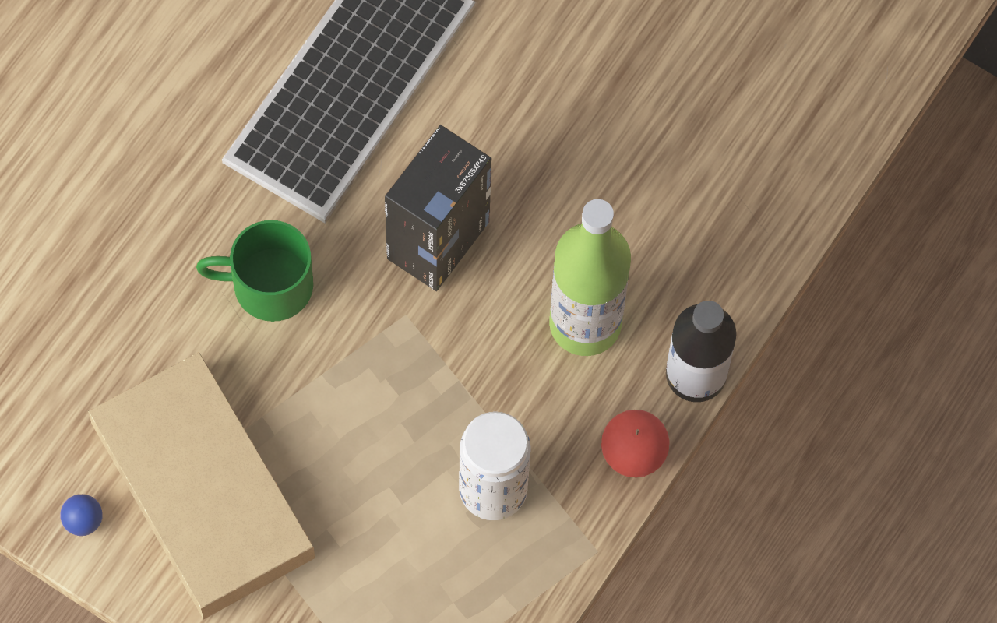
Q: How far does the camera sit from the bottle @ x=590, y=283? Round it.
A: The distance between the camera and the bottle @ x=590, y=283 comes out to 11 ft.
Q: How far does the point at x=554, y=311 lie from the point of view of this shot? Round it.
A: The estimated depth of the point at x=554, y=311 from the camera is 12 ft.
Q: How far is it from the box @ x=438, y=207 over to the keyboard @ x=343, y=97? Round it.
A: The actual distance between the box @ x=438, y=207 and the keyboard @ x=343, y=97 is close to 1 ft.
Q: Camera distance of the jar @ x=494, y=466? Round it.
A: The distance between the lens and the jar @ x=494, y=466 is 11 ft.
